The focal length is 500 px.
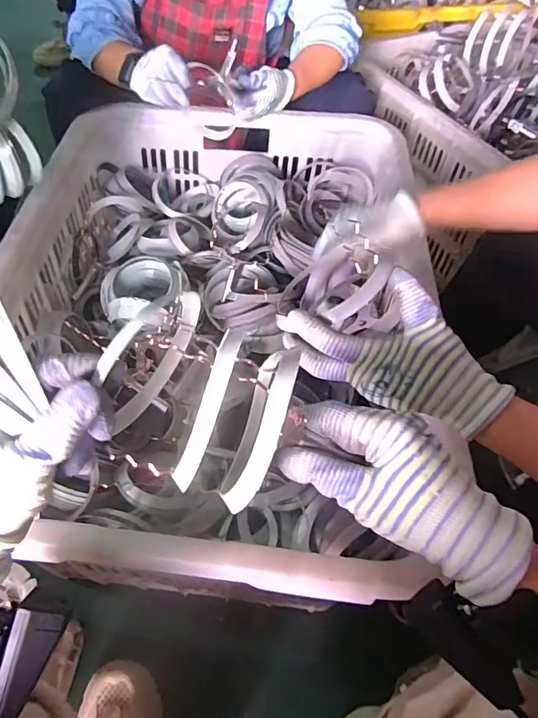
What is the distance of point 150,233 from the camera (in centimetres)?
96.1

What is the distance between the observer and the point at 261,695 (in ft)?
2.400

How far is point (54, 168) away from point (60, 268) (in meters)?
0.163

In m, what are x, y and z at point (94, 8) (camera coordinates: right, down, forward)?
(-0.327, -0.649, 0.905)

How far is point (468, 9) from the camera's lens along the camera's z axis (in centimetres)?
141.7

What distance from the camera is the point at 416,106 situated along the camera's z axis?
1.043m

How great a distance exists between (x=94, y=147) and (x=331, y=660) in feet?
3.169

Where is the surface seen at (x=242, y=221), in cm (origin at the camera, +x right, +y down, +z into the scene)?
(-5.9, -27.5, 100.6)

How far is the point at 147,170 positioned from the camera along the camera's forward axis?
1.019 meters

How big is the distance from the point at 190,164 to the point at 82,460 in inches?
34.19

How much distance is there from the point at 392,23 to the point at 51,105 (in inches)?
37.61

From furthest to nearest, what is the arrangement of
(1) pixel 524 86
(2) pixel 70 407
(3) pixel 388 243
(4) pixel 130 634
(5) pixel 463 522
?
1. (1) pixel 524 86
2. (4) pixel 130 634
3. (3) pixel 388 243
4. (5) pixel 463 522
5. (2) pixel 70 407

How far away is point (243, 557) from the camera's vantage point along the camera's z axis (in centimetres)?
44.9

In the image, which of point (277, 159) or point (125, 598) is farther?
point (277, 159)

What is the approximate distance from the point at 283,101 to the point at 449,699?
2.869 ft

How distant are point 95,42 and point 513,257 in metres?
0.821

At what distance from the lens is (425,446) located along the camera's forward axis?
297 millimetres

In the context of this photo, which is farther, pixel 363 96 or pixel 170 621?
pixel 363 96

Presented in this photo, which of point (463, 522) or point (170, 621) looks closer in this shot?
point (463, 522)

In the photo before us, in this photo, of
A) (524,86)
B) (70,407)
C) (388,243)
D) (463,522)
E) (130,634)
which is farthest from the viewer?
(524,86)

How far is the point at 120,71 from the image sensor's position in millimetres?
847

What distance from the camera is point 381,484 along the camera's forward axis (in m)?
0.294

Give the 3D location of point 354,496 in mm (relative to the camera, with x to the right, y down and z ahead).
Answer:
(49, 82, 301)
